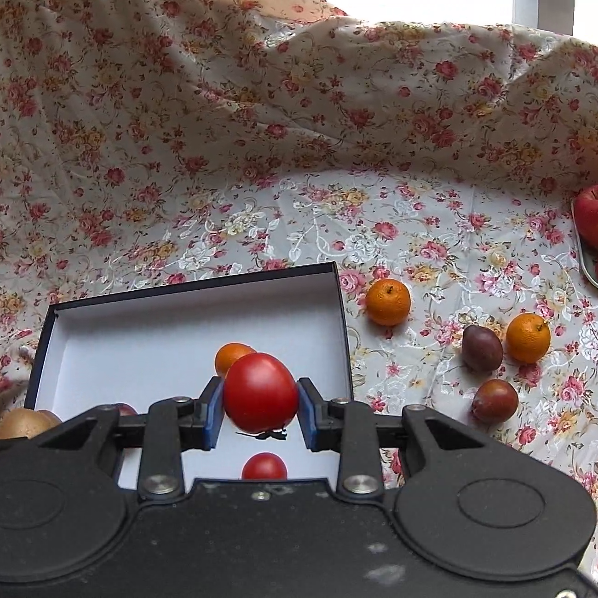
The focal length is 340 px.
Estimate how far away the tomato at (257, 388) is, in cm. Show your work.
Actual span ≈ 2.9 cm
Endpoints: (250, 353), (267, 430)
Span in pixels = sqrt((267 - 250)^2 + (430 - 353)^2) = 79 px
Distance = focal length * actual span / span in pixels = 340 * 2.9 / 79 = 12.5 cm
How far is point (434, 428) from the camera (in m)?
0.078
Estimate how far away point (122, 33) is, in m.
0.310
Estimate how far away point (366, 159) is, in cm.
40.9
